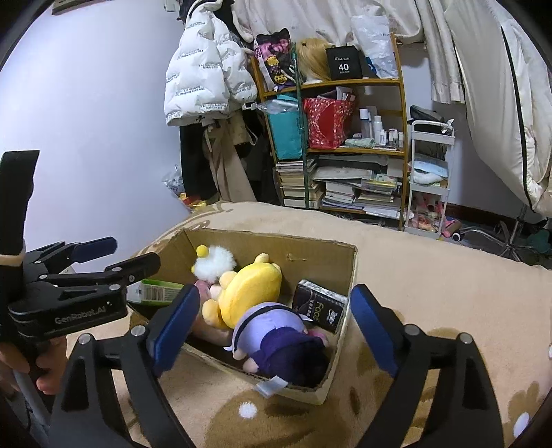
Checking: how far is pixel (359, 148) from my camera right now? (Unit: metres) Roughly 0.868 m from the viewpoint.
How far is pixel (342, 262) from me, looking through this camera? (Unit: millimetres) Maybe 216 mm.
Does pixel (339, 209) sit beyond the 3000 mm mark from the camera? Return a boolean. false
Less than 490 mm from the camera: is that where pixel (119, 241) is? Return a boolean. false
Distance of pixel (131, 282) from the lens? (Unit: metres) It's 0.126 m away.
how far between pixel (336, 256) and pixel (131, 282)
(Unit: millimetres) That's roughly 192 mm.
